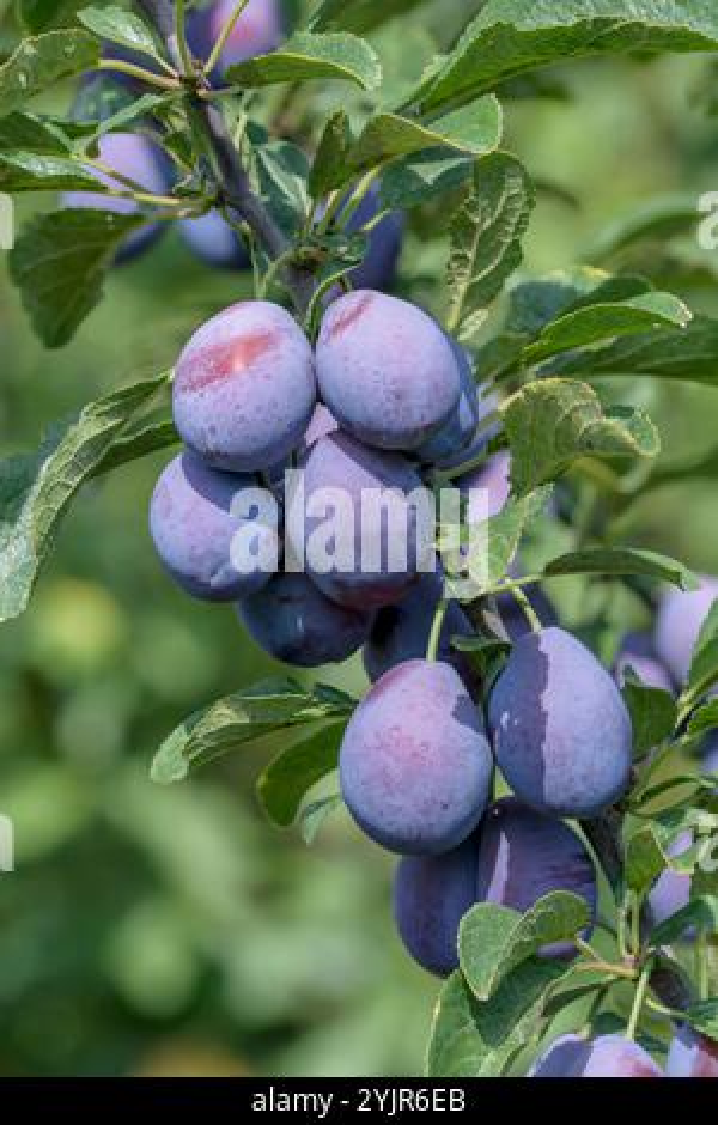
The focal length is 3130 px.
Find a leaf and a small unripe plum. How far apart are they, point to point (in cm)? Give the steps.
Leaf: pixel (245, 724), depth ≈ 75.5 cm
Small unripe plum: pixel (561, 726), depth ≈ 73.2 cm
Difference across the image ≈ 7.5 cm
Depth difference = 75.5 - 73.2 = 2.3 cm
Total distance = √(difference across the image² + depth difference²) = √(7.5² + 2.3²) = 7.8 cm
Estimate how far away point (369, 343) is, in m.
0.719
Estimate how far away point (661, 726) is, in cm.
77.3
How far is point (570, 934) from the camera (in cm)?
73.5
